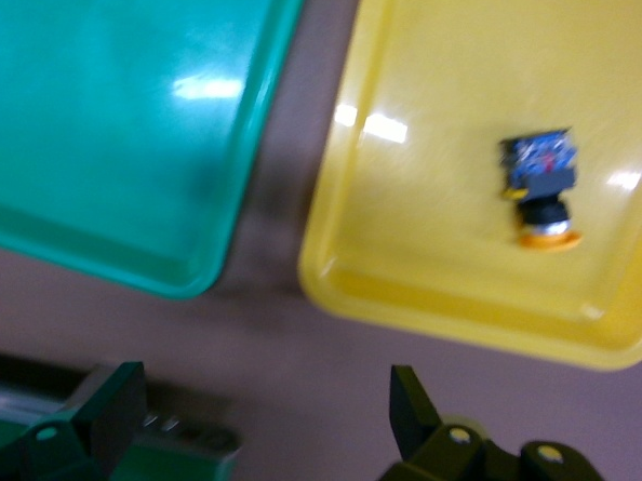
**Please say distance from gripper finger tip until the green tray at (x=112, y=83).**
22.1 centimeters.

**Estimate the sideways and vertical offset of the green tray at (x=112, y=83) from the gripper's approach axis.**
Left 11.2 centimeters, up 13.9 centimeters.

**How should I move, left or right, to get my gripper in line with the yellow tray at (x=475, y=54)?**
Right.

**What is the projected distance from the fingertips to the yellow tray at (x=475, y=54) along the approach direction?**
13.1 centimeters.

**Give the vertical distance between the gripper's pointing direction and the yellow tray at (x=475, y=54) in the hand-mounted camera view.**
Up 15.8 centimeters.

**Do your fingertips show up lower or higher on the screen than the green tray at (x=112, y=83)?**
Lower.

